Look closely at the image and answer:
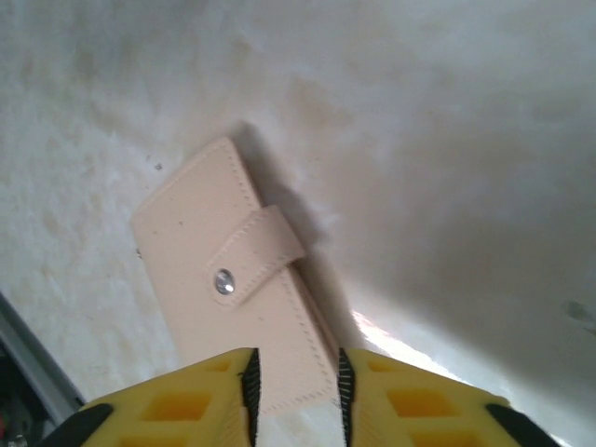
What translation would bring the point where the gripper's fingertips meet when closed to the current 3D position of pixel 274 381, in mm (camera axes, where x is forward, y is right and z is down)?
(43, -10, 22)

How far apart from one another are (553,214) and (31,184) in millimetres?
322

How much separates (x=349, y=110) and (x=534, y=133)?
0.183ft

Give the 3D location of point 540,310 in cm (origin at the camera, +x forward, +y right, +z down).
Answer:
(9.9, 6.6, 2.3)

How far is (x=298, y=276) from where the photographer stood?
13.5 cm

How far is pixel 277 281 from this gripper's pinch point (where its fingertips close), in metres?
0.042

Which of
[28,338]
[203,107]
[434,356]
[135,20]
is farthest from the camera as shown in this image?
[28,338]

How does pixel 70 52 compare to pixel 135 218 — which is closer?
pixel 135 218

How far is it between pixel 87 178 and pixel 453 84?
8.39 inches

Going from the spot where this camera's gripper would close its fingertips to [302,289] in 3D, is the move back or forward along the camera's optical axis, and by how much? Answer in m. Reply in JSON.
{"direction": "forward", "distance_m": 0.039}

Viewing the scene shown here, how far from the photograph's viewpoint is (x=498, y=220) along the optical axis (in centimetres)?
10.3

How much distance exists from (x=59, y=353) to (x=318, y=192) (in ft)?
0.826

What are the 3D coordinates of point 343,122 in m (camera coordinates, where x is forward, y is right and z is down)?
(0.127, 0.016, -0.037)

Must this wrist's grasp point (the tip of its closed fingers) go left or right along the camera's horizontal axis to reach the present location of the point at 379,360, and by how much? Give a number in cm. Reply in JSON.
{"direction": "right", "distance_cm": 1.7}

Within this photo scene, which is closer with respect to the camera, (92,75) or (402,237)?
(402,237)

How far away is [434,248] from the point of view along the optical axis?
0.372ft

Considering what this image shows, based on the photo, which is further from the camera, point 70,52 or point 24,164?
point 24,164

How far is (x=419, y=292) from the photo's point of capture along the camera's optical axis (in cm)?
11.7

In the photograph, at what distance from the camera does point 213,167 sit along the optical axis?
147 millimetres

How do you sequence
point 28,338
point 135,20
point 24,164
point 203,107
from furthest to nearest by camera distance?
point 28,338, point 24,164, point 135,20, point 203,107

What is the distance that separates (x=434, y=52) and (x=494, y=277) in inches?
2.70

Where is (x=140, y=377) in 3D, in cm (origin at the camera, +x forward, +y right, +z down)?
(21.1, -9.2, 8.7)

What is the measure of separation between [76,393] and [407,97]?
0.305m

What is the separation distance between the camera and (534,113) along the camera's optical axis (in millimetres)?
96

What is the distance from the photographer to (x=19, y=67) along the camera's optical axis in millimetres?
267

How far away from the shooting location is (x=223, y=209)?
144 millimetres

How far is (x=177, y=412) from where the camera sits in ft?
0.238
